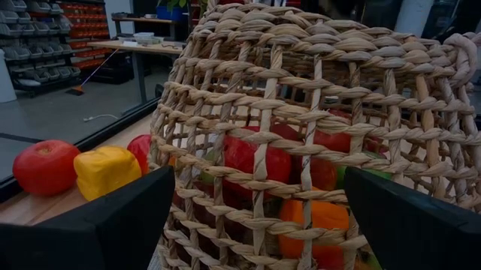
The approach-axis offset between the TCP and the yellow block-shaped fruit at x=107, y=168 is 174 millimeters.
The TCP must translate sideways to align with the basket at x=286, y=43, by 15 millimeters to the right.
To line up with the yellow block-shaped fruit at x=107, y=168, the gripper must shift left.
Measured left/right from the fingertips, the red tomato-like fruit at x=43, y=171 sits 268 millimeters to the left.
For the fingers to line up with the red tomato at x=139, y=145, the hand should shift 169 millimeters to the left.
Relative to the camera, the red tomato-like fruit at x=43, y=171 sits at a depth of 312 millimeters.
